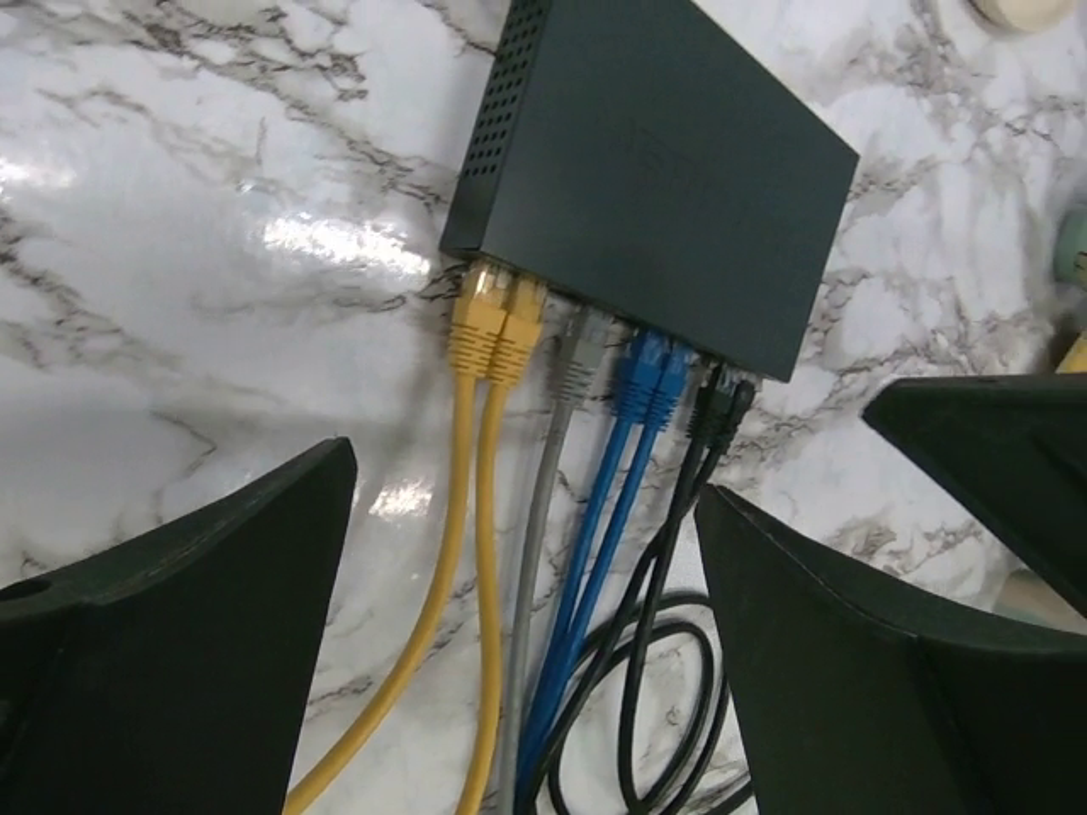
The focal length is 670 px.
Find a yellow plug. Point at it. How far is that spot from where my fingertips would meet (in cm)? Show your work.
Where the fingertips would meet: at (519, 499), depth: about 14.9 cm
Yellow plug: at (484, 289), depth: about 19.4 cm
Ahead = object depth - fingertip depth = 19.4 - 14.9 = 4.5 cm
Right of the fingertips: about -1.2 cm
Down from the fingertips: about -5.6 cm
Straight-line distance = sqrt(ahead^2 + right^2 + down^2) = sqrt(4.5^2 + (-1.2)^2 + (-5.6)^2) = 7.3 cm
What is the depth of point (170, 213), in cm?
15.8
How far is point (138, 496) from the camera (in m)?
0.17
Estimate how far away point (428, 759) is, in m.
0.24
